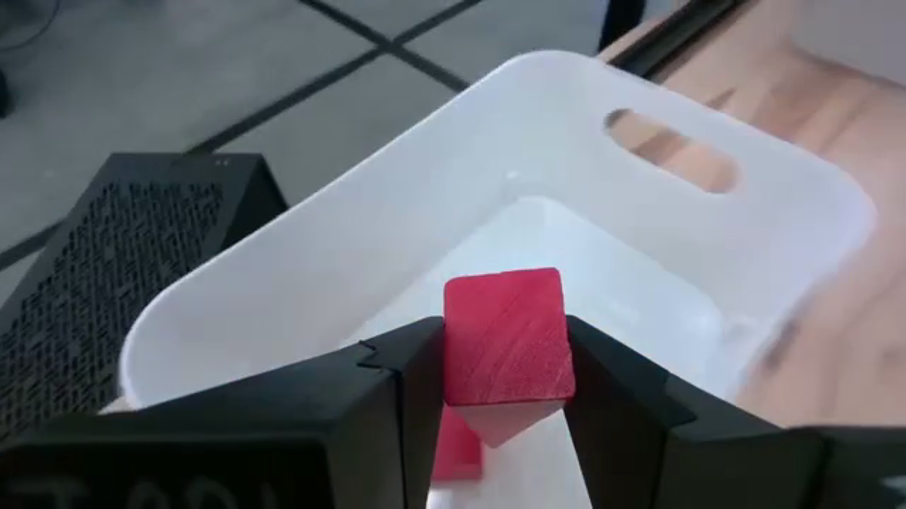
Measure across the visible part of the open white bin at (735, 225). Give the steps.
Physical size ≈ 18.8 cm
Edge pixels: (260, 230), (873, 220)
Size in pixels = √((873 − 260)² + (230 − 220)²) = 613 px
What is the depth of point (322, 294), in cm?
17.1
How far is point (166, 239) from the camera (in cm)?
60.5
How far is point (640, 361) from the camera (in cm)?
8.0
